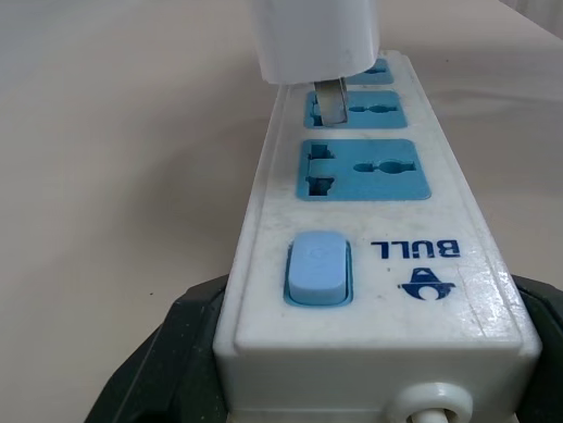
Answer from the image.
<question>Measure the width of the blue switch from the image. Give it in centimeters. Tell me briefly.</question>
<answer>The span of the blue switch from edge to edge is 1.2 cm.</answer>
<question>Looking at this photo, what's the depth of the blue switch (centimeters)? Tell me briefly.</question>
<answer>The blue switch has a depth from the camera of 7.8 cm.</answer>
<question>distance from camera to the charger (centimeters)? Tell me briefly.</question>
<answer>The charger lies at roughly 7.3 cm from the camera.</answer>
